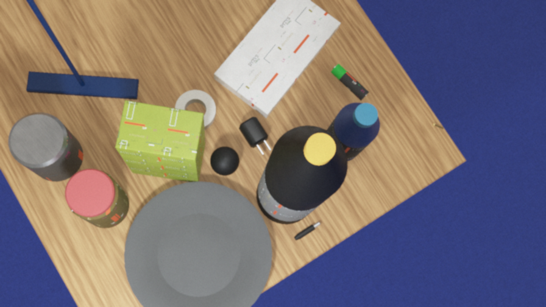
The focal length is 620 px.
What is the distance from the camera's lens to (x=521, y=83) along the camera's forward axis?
6.690 feet

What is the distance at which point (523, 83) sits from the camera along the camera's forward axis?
204.0 centimetres

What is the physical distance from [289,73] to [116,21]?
0.913ft

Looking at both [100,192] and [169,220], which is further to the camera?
[169,220]

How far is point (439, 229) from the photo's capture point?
190.6cm

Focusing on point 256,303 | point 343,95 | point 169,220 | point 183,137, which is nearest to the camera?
point 183,137

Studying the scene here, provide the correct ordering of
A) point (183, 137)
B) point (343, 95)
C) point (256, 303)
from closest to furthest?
point (183, 137) → point (343, 95) → point (256, 303)

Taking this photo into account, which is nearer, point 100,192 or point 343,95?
point 100,192

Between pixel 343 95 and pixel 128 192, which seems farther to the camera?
pixel 343 95

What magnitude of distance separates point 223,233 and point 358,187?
0.212 m

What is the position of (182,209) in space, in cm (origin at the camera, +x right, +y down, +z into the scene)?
(-13.1, 8.0, 89.7)

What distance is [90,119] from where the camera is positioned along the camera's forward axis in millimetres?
921

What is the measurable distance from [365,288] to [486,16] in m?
0.993

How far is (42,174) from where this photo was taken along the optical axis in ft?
2.749

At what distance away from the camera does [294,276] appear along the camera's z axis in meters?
1.834

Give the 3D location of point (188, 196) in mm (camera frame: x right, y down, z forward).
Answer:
(-122, 62, 896)

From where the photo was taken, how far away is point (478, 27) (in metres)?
2.068

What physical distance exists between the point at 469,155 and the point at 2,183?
142.2 centimetres

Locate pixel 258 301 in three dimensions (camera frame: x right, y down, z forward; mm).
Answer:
(-43, 430, 1809)

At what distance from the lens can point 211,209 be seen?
0.902 meters

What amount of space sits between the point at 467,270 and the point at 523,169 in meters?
0.378

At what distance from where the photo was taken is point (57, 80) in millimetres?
917

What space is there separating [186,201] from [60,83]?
10.10 inches
